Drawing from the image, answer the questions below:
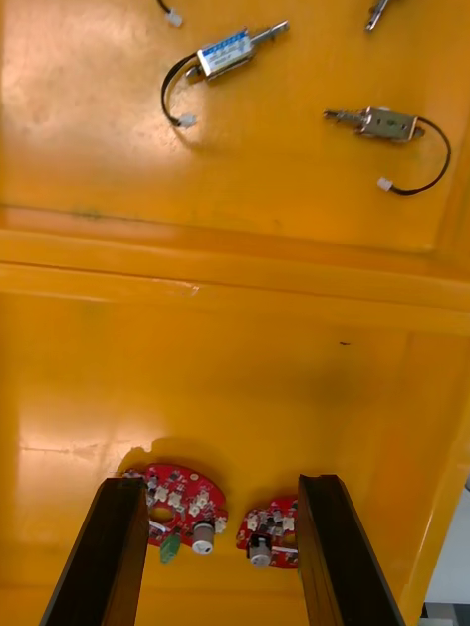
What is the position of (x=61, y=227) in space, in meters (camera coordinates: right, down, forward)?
(-0.093, -0.046, 0.205)

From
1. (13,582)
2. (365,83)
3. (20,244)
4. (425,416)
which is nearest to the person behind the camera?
(20,244)

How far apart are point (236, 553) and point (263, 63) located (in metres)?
0.363

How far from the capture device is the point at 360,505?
1.065 feet

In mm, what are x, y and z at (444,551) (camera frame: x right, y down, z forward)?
(183, 209, 348)

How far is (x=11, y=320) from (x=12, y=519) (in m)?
0.167

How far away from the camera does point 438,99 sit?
0.766 feet

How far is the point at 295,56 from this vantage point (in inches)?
8.69

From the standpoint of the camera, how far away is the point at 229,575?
1.106ft

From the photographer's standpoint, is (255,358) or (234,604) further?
(234,604)

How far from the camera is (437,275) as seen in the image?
8.16 inches

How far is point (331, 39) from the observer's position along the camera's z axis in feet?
0.720

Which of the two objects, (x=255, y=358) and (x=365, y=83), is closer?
(x=365, y=83)

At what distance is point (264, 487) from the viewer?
0.312m

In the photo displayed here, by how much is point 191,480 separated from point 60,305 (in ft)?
0.510

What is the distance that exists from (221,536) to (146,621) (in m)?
0.089

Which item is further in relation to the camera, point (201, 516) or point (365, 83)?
point (201, 516)

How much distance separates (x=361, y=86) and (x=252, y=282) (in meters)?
0.141

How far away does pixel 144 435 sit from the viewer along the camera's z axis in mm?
290

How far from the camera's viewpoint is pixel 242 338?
27.2 centimetres

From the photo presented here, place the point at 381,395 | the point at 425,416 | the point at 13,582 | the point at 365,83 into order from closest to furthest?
the point at 365,83 < the point at 425,416 < the point at 381,395 < the point at 13,582

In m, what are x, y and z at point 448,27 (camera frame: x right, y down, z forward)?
(0.123, -0.164, 0.222)

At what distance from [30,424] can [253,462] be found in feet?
0.551
